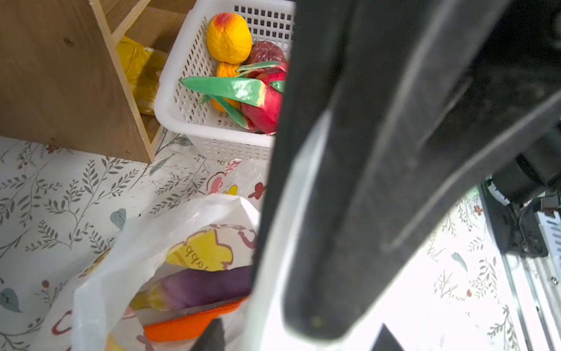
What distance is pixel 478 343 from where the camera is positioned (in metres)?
0.33

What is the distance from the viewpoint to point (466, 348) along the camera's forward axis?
32.7 centimetres

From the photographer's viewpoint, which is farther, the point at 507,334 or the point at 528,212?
the point at 528,212

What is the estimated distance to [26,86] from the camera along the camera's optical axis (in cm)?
32.0

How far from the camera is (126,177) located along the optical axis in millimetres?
393

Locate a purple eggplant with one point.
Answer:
(201, 286)

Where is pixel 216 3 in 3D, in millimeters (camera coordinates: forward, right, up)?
(434, -94, 242)

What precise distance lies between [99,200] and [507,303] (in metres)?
0.53

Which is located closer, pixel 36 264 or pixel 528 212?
pixel 36 264

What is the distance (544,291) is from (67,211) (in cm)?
62.0

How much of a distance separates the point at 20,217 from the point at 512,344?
1.967 feet

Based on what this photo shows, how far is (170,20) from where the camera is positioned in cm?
54.1

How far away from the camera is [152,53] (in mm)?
450

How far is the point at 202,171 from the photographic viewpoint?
0.41 m

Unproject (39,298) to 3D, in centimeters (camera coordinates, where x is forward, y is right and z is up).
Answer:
(31.6, -25.0, -11.9)

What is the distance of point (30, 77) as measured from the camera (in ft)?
1.01

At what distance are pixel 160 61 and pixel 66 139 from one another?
0.535 ft
